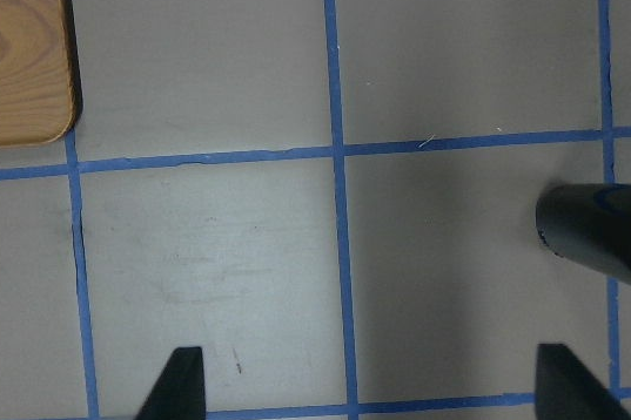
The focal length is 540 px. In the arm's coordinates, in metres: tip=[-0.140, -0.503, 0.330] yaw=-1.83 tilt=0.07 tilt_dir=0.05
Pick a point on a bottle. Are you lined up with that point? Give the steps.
Bottle: pixel (626, 238)
Spot straight below the gripper: (345, 210)
Error right in the picture ≈ 0.177 m
Error up in the picture ≈ -0.001 m
Picture right, in the arm's axes = (cos(yaw), sin(yaw)) = (cos(-1.83), sin(-1.83)) = (-0.256, -0.967)
Picture up, in the arm's axes = (-sin(yaw), cos(yaw)) = (0.967, -0.256)
Move = error right × picture right + error up × picture up = 0.177 × (-0.256, -0.967) + (-0.001) × (0.967, -0.256) = (-0.046, -0.171) m
Target = tip + move = (-0.140, -0.503) + (-0.046, -0.171) = (-0.186, -0.674) m
Distance to move = √((-0.046)² + (-0.171)²) = 0.177 m
Lined up (within 0.02 m)? 0.177 ≥ 0.02, so no
